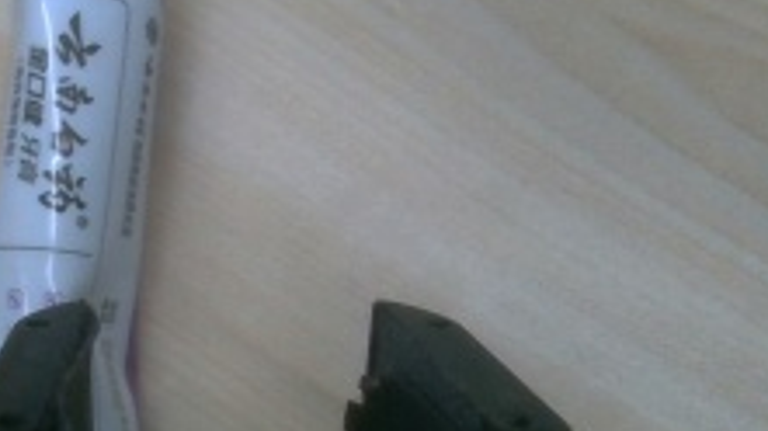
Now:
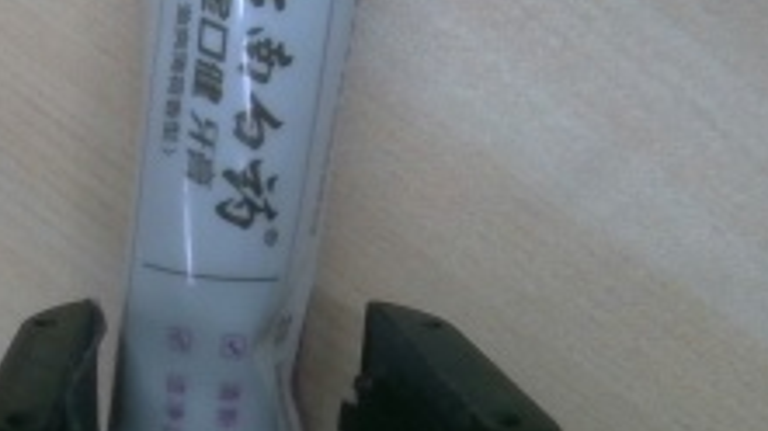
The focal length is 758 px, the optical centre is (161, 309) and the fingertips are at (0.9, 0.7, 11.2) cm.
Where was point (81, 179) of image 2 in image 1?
out of view
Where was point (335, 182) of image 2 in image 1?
[157, 213]
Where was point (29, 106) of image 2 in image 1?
out of view
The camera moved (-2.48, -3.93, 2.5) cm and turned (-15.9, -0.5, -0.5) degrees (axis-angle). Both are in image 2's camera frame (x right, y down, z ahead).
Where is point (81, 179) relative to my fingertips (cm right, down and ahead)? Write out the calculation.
In image 1: out of view, so can't triangulate
Estimated depth: about 12.5 cm
Right of the camera = (x - centre x) * depth / focal length = (81 - 161) * 12.5 / 758 = -1.3 cm
Down from the camera = (y - centre y) * depth / focal length = (179 - 309) * 12.5 / 758 = -2.1 cm
Offset = (right, down, depth) - fingertips = (-1.3, -2.1, 12.5) - (0.9, 0.7, 11.2) = (-2.2, -2.8, 1.3) cm
If I closed now, would that point be between the fingertips? no
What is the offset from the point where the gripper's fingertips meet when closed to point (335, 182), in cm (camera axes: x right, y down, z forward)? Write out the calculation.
In image 1: (157, 213)
Lens distortion: small
Corrected for the turn = (157, 213) rotated by (15.9, 0.5, 0.5) degrees = (165, -15)
Shift in y = -15 - 182 = -197 px
Pixels from centre = -15 - 309 = -324 px
Depth = (focal length * move down - pixels from centre * move ahead) / shift = (758 * (-3.93) - (-324) * 2.5) / (-197) = (-2978.94 - (-810)) / (-197) = -2168.94 / (-197) = 11.0 cm
Right of the camera = (x - centre x) * depth / focal length = (335 - 161) * 11.0 / 758 = 2.5 cm
Down from the camera = (y - centre y) * depth / focal length = (182 - 309) * 11.0 / 758 = -1.8 cm
Offset = (right, down, depth) - fingertips = (2.5, -1.8, 11.0) - (0.9, 0.7, 11.2) = (1.6, -2.5, -0.2) cm
If I closed now, would that point be between the fingertips? no
